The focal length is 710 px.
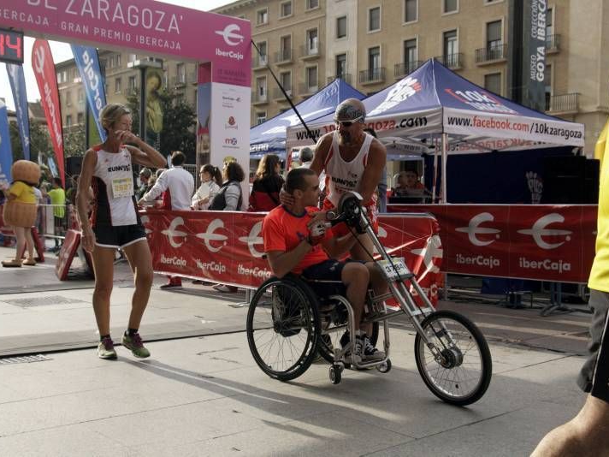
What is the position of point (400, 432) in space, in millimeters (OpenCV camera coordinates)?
(503, 1067, 3706)

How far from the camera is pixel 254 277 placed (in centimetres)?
827

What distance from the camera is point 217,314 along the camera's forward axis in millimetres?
7511

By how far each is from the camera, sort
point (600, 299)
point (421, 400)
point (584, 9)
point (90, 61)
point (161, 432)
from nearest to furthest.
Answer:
point (600, 299)
point (161, 432)
point (421, 400)
point (90, 61)
point (584, 9)

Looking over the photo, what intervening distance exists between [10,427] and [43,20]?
8.89 metres

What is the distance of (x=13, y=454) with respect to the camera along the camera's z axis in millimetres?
3267

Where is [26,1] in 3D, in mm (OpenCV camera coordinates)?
(-4267, -3491, 10778)

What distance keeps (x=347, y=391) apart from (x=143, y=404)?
128cm

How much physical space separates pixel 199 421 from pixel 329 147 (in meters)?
2.20

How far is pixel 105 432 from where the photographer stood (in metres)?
3.61

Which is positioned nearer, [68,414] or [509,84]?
[68,414]

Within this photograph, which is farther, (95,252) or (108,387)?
(95,252)

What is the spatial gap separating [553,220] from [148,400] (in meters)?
5.15

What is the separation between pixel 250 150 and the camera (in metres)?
14.8

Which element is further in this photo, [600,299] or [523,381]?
[523,381]

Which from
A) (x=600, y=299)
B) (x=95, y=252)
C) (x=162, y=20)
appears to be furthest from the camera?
(x=162, y=20)

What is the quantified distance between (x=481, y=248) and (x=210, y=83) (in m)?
6.69

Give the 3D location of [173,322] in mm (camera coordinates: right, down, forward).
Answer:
(-1305, 931, 6995)

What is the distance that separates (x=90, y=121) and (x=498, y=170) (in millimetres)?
8374

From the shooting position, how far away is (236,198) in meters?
9.27

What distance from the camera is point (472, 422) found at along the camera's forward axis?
3.89 meters

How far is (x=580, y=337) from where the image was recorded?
654cm

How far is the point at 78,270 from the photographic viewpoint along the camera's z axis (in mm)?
10988
